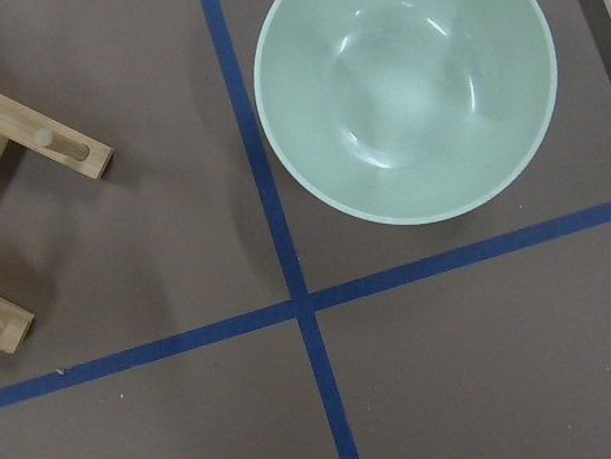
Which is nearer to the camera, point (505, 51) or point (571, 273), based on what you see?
point (505, 51)

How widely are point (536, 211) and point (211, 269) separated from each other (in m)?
0.176

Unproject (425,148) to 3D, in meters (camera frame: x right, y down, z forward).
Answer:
(0.062, -0.042, 0.310)

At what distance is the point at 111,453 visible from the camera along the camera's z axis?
33.0 centimetres

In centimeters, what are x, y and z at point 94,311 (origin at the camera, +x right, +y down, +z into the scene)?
(-11.6, 4.5, 33.1)

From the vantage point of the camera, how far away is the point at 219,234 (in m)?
0.328

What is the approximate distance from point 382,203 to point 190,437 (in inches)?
6.47

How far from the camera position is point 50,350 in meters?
0.332

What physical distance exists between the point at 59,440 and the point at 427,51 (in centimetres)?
28.6

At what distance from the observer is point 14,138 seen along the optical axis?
30.4 cm

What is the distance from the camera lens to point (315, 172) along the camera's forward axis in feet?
0.927

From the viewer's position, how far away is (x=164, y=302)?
1.081 feet

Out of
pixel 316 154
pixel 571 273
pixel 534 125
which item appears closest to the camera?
pixel 534 125

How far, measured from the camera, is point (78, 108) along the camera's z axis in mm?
331

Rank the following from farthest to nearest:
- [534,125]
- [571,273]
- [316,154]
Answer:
[571,273] → [316,154] → [534,125]

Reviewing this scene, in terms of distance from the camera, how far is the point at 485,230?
322 millimetres

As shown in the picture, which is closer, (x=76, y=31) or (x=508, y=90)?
(x=508, y=90)

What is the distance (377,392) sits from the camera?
0.325 metres

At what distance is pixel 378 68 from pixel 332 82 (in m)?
0.026

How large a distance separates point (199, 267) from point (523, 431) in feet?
0.629

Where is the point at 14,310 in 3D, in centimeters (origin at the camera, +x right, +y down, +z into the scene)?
(-15.5, 4.3, 32.2)

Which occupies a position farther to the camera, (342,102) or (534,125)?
(342,102)

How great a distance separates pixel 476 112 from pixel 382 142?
0.049 m
